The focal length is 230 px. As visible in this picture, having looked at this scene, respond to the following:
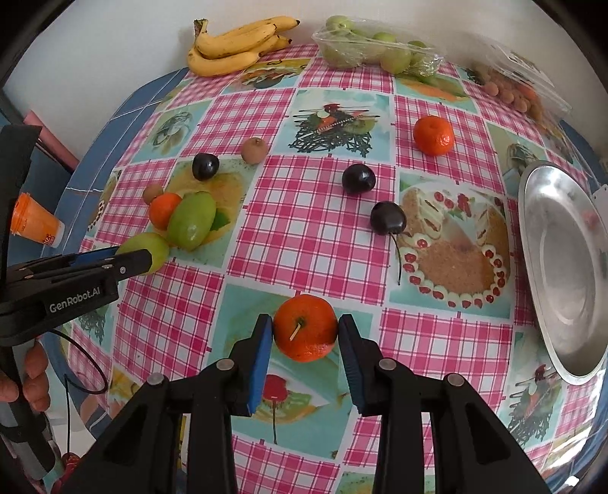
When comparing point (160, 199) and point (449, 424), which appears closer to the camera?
point (449, 424)

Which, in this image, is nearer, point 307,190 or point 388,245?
point 388,245

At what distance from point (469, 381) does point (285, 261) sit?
0.172 metres

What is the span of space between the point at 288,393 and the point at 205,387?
0.322 feet

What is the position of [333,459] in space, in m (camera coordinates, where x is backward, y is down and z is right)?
(-0.122, 0.143, 0.022)

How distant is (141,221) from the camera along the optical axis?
0.219 m

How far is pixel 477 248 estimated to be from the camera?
15.3cm

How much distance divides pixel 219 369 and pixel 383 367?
0.192 ft

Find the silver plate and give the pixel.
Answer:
[539, 243]

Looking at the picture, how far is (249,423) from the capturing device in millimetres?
140

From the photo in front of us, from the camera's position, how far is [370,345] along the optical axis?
9.1cm

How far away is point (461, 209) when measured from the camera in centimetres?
16.4

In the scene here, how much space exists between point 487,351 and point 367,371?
13.3cm

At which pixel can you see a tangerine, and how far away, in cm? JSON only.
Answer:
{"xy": [304, 327], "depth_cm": 11.3}

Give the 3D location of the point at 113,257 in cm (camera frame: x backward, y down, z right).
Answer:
(-11.9, -0.3, -12.7)

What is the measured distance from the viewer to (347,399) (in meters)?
0.137

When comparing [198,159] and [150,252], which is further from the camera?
[198,159]

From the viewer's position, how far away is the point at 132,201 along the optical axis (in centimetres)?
23.5

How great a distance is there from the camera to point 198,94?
0.286 meters
